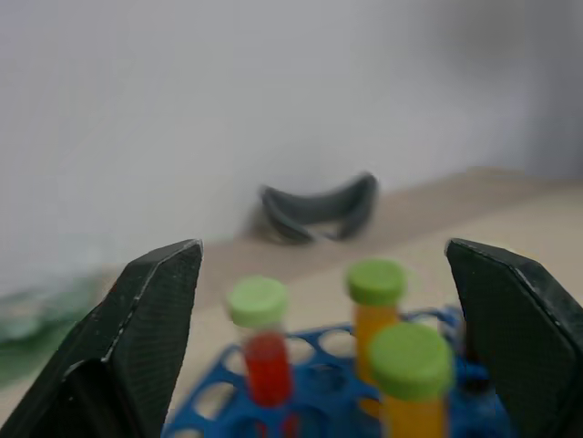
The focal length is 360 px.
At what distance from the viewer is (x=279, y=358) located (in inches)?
8.38

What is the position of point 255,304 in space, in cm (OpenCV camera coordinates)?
(-2.0, 4.6, 19.7)

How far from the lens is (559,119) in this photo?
34.86 inches

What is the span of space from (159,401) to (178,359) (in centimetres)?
1.2

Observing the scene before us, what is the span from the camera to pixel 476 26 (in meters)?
0.765

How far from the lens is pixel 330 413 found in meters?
0.207

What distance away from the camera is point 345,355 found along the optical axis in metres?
0.247

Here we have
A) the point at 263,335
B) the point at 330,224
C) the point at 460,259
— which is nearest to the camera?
the point at 460,259

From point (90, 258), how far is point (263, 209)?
255 millimetres

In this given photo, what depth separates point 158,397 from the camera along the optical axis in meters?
0.069

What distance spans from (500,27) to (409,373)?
0.899 meters

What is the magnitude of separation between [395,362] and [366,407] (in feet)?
0.252

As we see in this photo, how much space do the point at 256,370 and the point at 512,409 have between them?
0.527 ft

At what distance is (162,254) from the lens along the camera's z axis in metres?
0.081

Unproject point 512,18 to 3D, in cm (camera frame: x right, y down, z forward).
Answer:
(48.6, -44.4, 78.7)

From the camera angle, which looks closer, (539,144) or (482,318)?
(482,318)

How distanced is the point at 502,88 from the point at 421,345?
85.7 cm

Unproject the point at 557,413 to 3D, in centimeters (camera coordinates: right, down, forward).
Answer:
(4.5, 3.3, 6.0)

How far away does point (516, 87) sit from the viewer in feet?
2.692

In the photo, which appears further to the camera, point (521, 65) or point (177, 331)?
point (521, 65)

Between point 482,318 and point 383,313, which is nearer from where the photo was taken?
point 482,318

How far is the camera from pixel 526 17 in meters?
0.797

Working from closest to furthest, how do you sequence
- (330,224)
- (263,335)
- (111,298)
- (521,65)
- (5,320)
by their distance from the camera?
1. (111,298)
2. (263,335)
3. (5,320)
4. (330,224)
5. (521,65)
